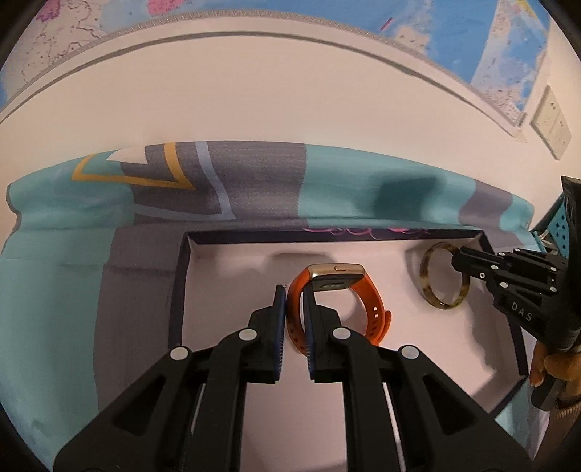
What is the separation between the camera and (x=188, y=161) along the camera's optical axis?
0.166m

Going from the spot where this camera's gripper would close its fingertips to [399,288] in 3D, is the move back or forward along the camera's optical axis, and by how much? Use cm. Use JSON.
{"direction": "forward", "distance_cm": 3.4}

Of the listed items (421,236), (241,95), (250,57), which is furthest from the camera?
(421,236)

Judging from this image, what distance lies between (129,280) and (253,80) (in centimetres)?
17.6

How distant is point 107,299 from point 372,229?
0.206 m

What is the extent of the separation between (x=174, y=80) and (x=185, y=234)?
4.78 inches

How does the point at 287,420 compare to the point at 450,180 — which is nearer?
the point at 287,420

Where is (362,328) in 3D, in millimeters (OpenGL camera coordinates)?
(49, -65, -139)

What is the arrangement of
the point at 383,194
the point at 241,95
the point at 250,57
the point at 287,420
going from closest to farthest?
the point at 287,420 < the point at 250,57 < the point at 241,95 < the point at 383,194

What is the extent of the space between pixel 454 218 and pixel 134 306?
386 millimetres

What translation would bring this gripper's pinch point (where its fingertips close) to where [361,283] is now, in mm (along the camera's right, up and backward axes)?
(46, 3, -9)

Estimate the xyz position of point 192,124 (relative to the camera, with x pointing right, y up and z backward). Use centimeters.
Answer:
(-8.4, 9.3, -15.9)

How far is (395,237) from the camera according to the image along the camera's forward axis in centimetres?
16.8

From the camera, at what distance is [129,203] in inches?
7.08

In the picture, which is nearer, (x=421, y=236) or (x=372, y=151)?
(x=421, y=236)

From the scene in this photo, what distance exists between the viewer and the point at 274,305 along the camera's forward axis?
0.102 metres

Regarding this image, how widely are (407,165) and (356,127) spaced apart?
0.241 ft

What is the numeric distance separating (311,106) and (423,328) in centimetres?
20.3

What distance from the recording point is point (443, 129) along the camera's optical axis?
7.14 inches

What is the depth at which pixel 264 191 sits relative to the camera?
202mm

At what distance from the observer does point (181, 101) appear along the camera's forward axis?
0.140m

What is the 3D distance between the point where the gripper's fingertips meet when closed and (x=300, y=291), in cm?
1.3

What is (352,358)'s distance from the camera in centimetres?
6.4

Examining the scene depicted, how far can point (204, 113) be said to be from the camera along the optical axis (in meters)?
0.154

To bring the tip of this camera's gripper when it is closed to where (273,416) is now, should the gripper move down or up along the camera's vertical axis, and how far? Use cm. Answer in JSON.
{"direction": "down", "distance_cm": 7.4}

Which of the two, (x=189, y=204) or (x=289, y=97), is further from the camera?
(x=189, y=204)

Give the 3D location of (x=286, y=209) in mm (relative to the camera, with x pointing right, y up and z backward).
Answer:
(-5, 24, -217)
